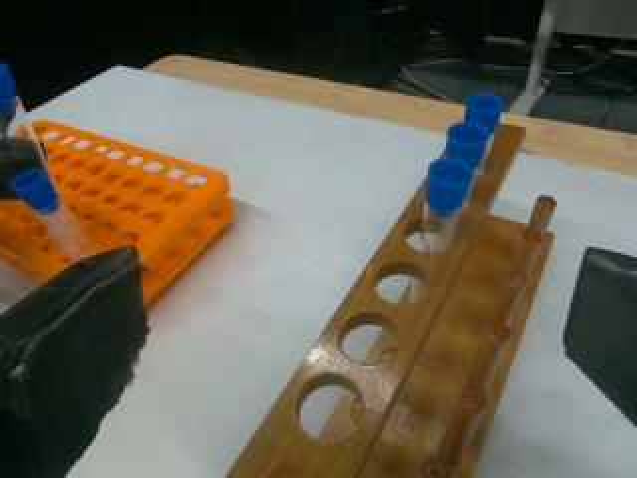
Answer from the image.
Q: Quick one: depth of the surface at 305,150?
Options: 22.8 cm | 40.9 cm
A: 40.9 cm
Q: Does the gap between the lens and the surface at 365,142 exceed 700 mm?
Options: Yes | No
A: No
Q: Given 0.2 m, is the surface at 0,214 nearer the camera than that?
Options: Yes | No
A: No
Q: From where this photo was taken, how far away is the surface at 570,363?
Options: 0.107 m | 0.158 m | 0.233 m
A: 0.233 m
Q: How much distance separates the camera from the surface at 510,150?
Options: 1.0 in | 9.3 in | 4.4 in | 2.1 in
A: 9.3 in
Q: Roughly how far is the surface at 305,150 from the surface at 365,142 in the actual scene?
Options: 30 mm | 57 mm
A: 57 mm
